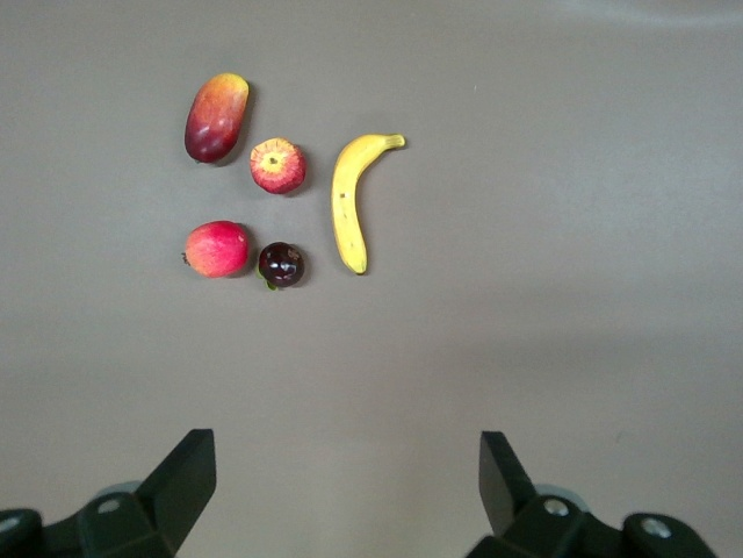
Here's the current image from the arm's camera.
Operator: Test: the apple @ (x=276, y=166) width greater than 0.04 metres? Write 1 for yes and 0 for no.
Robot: 1
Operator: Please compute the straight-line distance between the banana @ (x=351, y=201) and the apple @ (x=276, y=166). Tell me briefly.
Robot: The banana @ (x=351, y=201) and the apple @ (x=276, y=166) sit about 0.103 metres from each other.
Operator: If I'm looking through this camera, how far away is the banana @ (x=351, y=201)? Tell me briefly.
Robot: The estimated depth of the banana @ (x=351, y=201) from the camera is 0.589 metres.
